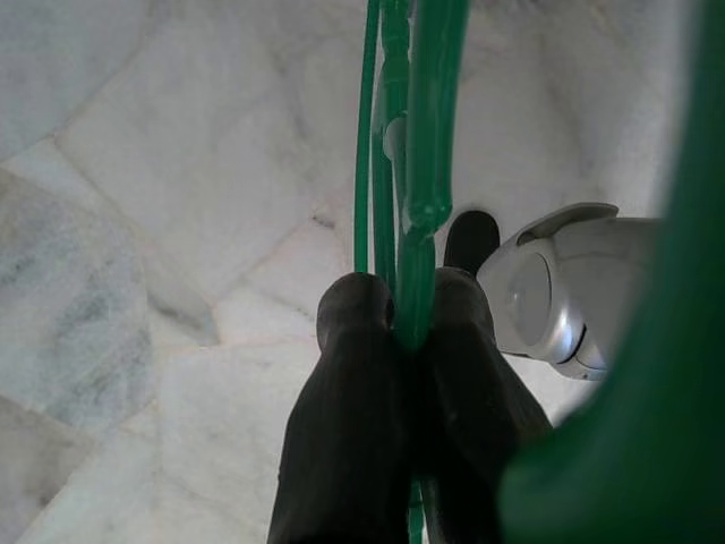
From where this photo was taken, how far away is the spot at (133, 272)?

~65.1 cm

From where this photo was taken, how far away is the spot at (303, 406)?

~6.8 cm

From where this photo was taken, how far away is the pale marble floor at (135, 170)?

~60.4 cm

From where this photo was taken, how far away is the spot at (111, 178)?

~60.5 cm

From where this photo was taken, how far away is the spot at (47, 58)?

~59.3 cm

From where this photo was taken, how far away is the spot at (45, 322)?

~67.1 cm

